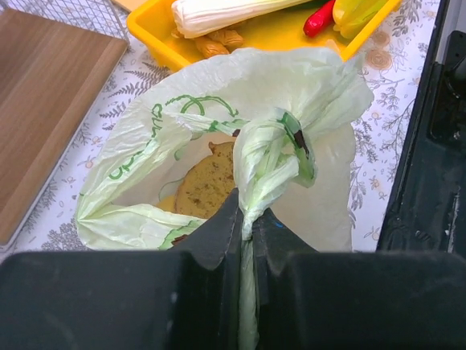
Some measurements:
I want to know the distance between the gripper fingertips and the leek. about 0.314 m
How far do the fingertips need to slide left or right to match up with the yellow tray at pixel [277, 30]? right by 0.039 m
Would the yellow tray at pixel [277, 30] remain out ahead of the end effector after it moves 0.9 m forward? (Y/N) N
